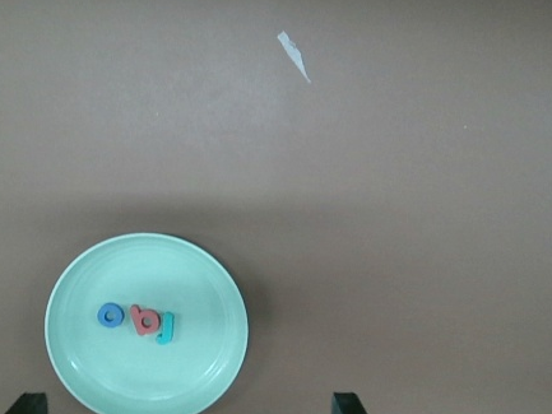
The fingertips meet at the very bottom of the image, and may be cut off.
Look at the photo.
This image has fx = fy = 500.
> Is the gripper currently to the right of the green plate at <131, 378>, so that it must move left? Write 1 for yes and 0 for no.
1
> Suppose you drive the end effector forward by 71 cm. Would you still come up short of the green plate at <131, 378>? Write 1 for yes and 0 for no.
0
